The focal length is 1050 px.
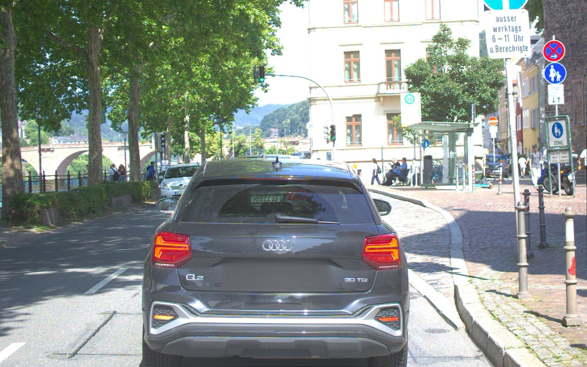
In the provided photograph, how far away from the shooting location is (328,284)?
630 centimetres

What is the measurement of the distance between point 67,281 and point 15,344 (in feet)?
15.0

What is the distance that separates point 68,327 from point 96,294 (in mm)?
2272

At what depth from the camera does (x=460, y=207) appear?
2567cm

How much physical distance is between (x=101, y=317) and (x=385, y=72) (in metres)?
59.7

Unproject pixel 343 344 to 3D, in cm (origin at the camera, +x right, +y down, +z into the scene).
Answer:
(31, 99, 635)

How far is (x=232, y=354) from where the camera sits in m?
6.30

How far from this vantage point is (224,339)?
632 centimetres

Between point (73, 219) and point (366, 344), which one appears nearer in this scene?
point (366, 344)

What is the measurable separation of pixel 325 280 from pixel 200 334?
0.86m

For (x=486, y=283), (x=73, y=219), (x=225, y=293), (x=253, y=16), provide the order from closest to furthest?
(x=225, y=293), (x=486, y=283), (x=73, y=219), (x=253, y=16)

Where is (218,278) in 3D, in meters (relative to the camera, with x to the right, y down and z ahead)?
(-0.44, 0.60, 6.39)

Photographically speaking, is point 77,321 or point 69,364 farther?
point 77,321

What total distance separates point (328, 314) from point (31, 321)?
14.6 ft

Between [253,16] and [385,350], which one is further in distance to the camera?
[253,16]

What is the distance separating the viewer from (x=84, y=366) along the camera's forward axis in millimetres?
7634

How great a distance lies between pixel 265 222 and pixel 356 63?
6301 cm

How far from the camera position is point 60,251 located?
18.5 meters

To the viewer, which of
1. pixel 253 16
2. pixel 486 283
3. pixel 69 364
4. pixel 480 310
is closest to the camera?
pixel 69 364

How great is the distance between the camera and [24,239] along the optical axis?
2225 centimetres

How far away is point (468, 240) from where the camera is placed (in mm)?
17336

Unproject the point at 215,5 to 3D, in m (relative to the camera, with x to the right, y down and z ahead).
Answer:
(-2.73, -6.18, 37.40)

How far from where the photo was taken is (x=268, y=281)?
6367 millimetres
